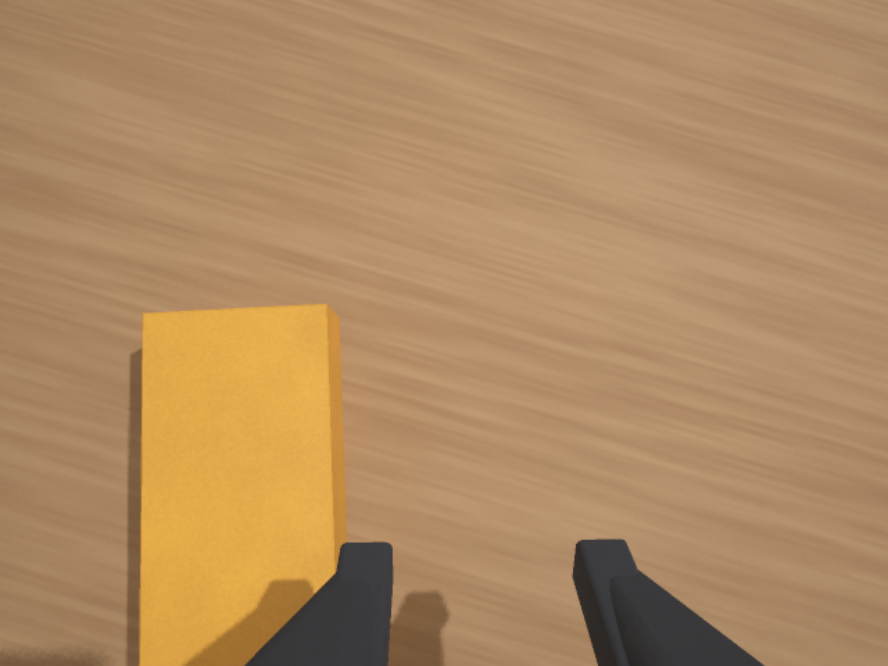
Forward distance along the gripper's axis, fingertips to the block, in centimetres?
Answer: 3.7 cm ahead.
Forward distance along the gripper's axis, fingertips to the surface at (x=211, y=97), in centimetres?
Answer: 11.0 cm ahead.
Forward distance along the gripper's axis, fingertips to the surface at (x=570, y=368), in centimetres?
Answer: 7.0 cm ahead.
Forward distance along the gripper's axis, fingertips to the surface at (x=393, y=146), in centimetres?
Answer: 10.3 cm ahead.
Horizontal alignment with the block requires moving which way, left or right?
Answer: Pretty sure it's left.
